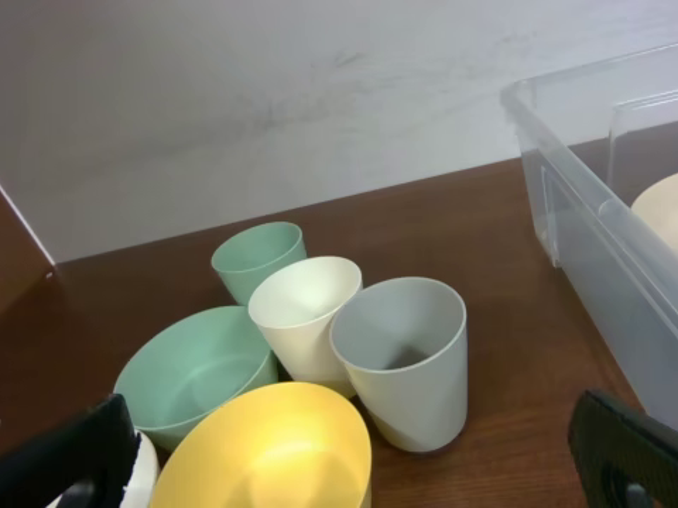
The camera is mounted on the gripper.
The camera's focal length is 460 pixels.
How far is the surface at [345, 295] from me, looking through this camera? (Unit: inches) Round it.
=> 13
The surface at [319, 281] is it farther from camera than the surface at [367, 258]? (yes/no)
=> No.
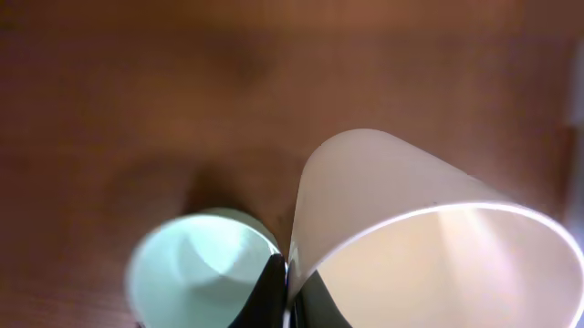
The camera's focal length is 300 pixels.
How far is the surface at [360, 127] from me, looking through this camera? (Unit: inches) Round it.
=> 10
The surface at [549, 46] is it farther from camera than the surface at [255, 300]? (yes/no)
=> Yes.
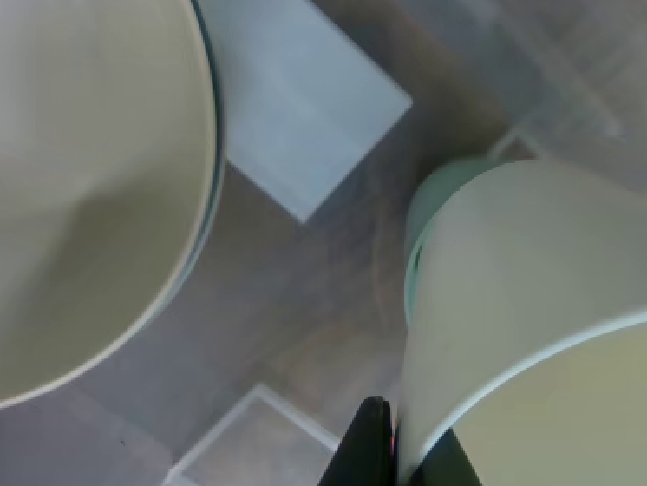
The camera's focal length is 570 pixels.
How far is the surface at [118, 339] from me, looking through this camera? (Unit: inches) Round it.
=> 8
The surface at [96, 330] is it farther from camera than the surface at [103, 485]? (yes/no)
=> No.
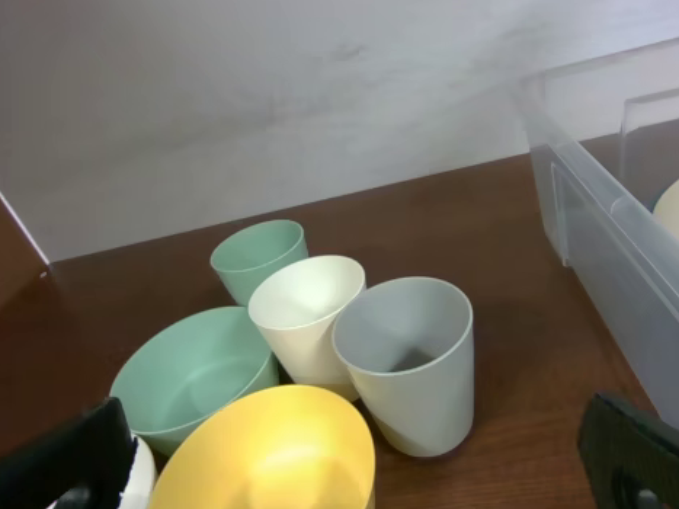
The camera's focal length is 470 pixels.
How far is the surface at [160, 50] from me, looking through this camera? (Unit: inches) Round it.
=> 22
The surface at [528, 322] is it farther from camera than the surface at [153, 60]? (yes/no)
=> No.
